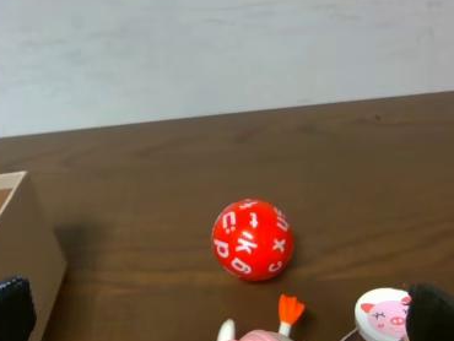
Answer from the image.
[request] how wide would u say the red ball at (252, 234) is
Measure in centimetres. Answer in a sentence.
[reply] The red ball at (252, 234) measures 5.8 centimetres across.
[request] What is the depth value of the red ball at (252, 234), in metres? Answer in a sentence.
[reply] In camera coordinates, the red ball at (252, 234) has a depth of 0.283 metres.
